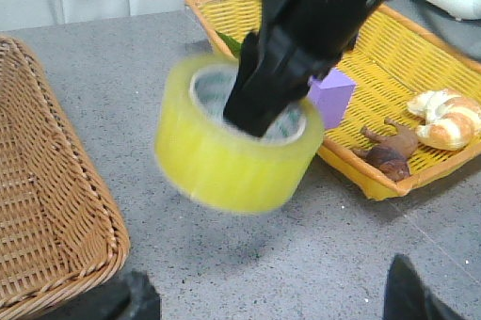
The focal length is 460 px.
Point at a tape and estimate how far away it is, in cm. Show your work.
Location: (229, 169)
Endpoints: (162, 103), (301, 177)
Apparent span = sqrt((301 - 162)**2 + (177 - 103)**2) = 157 px
Actual span ~ 10.1 cm
Depth = focal length * actual span / apparent span = 460 * 10.1 / 157 = 29.6 cm
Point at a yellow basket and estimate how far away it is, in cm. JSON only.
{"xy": [398, 60], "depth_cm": 66.6}
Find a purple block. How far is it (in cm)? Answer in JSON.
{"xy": [331, 93], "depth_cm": 50.4}
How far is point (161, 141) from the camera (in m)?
0.298
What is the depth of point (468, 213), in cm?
49.4
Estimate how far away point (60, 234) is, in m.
0.373
